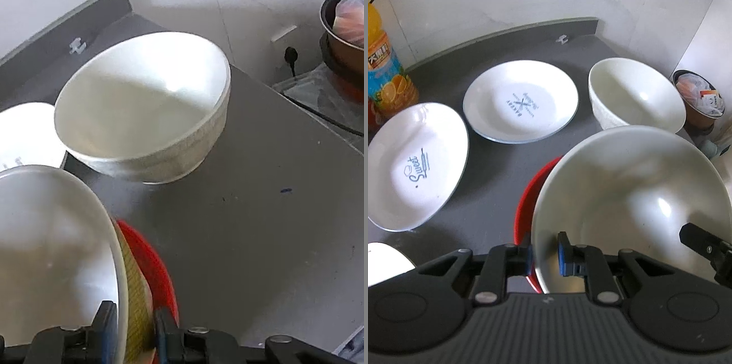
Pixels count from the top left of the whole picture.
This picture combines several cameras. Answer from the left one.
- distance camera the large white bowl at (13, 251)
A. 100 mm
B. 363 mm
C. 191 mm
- C. 191 mm
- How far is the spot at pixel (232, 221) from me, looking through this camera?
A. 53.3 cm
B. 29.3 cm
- B. 29.3 cm
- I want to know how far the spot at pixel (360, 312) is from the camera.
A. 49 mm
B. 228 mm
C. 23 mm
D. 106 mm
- B. 228 mm
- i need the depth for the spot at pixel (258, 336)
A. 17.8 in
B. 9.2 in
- B. 9.2 in
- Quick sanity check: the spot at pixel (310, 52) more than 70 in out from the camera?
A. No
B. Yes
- A. No
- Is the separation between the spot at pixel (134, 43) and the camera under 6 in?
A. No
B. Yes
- A. No
